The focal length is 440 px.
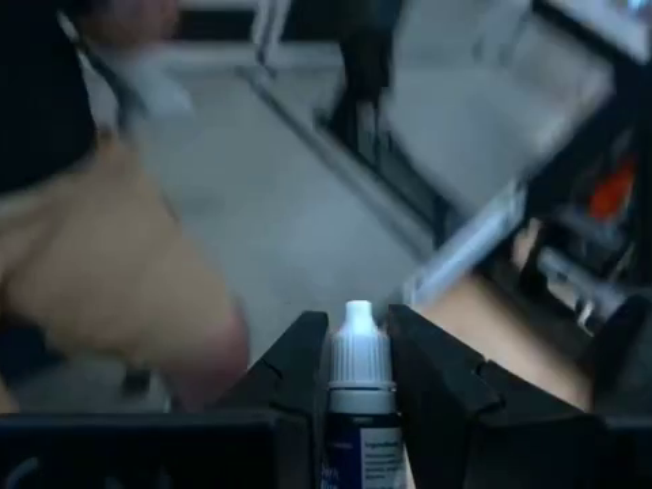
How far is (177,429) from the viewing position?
35 millimetres

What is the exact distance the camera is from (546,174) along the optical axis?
0.414 meters

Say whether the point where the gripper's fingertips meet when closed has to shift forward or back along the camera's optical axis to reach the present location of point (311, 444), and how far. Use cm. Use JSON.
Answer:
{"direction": "back", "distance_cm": 4.6}

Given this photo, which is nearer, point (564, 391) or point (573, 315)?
point (564, 391)

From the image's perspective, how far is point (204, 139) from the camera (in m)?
1.633

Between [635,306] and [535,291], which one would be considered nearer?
[635,306]

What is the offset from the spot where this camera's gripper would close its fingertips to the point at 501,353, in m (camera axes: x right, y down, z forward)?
(0.155, 0.082, 0.300)

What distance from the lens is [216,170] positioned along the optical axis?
5.082 feet

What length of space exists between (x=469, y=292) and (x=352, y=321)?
37.9 centimetres

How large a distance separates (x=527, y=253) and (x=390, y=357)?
16.37 inches

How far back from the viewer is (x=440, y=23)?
3.090m

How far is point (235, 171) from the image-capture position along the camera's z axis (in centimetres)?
157.6

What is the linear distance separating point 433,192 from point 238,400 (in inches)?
19.39

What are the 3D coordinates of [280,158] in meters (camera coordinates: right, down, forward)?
(-0.178, -0.336, 1.713)

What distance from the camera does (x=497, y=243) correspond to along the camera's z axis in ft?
1.512

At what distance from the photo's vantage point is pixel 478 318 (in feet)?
1.406

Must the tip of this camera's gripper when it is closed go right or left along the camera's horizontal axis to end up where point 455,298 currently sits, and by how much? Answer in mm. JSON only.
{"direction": "right", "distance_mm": 120}

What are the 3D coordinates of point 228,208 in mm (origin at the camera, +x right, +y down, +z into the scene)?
(-324, -119, 1454)

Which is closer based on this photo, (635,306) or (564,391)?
(635,306)

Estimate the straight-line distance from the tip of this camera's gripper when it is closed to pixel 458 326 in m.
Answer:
0.330

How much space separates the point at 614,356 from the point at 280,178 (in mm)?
1504

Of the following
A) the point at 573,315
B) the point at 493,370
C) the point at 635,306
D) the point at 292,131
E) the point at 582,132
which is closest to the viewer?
the point at 493,370

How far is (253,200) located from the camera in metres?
1.517

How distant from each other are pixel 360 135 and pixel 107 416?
1.728 ft

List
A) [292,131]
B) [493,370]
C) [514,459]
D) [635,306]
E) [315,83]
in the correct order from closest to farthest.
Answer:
[514,459], [493,370], [635,306], [292,131], [315,83]

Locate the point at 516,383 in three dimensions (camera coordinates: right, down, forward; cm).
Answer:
(2.9, 2.1, 6.7)

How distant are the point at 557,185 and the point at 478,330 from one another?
15.5cm
